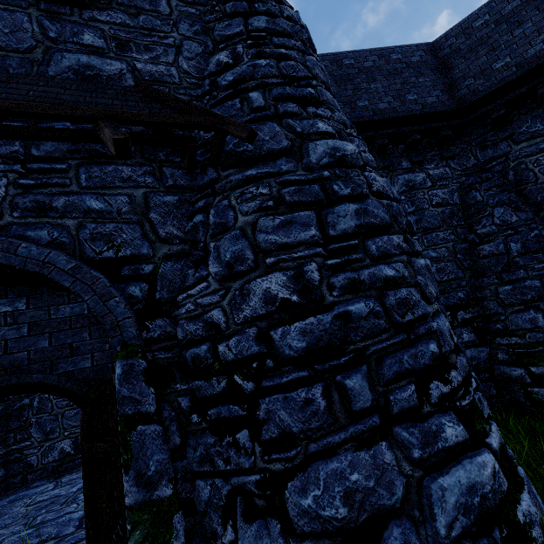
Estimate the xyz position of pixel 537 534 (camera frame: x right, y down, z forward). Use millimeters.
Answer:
(2597, 2569, 2732)

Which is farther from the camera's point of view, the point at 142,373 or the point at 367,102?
the point at 367,102

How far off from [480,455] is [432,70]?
10065 millimetres

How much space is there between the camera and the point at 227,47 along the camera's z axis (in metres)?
4.80

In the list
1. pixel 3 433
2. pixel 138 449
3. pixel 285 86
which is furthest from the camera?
pixel 3 433

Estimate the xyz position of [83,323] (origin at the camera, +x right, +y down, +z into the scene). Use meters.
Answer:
(-2.70, 0.74, 4.01)

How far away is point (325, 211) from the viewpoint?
3464mm

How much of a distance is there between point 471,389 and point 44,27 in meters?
7.64

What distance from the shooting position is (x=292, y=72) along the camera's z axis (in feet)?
15.1

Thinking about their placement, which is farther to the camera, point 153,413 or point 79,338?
point 79,338

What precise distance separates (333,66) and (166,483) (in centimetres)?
1020

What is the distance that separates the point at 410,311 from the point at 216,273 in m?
2.36

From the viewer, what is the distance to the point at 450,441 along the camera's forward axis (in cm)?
294

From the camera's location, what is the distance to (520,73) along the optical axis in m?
7.29

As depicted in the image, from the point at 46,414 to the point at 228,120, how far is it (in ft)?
35.7

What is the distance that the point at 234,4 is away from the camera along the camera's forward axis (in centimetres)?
499

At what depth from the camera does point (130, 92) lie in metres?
3.75

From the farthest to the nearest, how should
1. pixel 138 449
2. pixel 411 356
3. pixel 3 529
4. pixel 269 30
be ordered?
1. pixel 3 529
2. pixel 269 30
3. pixel 411 356
4. pixel 138 449

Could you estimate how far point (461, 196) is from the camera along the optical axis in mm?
8017

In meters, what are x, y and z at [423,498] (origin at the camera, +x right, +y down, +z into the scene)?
(1.46, 2.17, 2.69)

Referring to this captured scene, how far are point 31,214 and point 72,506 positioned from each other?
6.89 metres

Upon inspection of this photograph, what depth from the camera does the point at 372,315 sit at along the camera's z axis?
316 centimetres

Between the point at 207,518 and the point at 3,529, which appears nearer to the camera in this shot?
the point at 207,518
